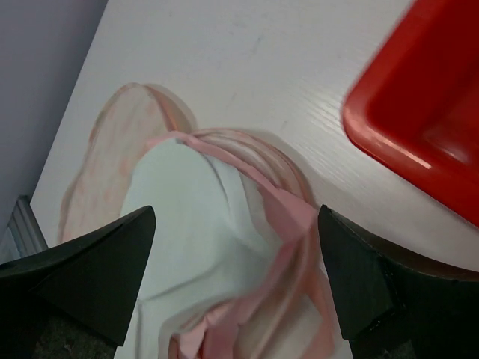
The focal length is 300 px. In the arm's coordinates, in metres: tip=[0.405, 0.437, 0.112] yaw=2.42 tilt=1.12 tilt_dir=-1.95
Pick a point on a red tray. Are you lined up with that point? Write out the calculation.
Red tray: at (412, 108)
Spot straight below the gripper: (287, 215)
Gap right in the picture ≈ 0.077 m
Gap up in the picture ≈ 0.056 m
Picture right, in the arm's axes = (cos(yaw), sin(yaw)) = (cos(2.42), sin(2.42)) = (-0.751, 0.661)
Picture up, in the arm's axes = (-sin(yaw), cos(yaw)) = (-0.661, -0.751)
Move = gap right × picture right + gap up × picture up = 0.077 × (-0.751, 0.661) + 0.056 × (-0.661, -0.751) = (-0.095, 0.009) m
Goal = tip + move = (0.405, 0.437) + (-0.095, 0.009) = (0.310, 0.446) m
Length of the move = √((-0.095)² + 0.009²) = 0.095 m
Lined up (within 0.02 m)? 0.095 ≥ 0.02, so no
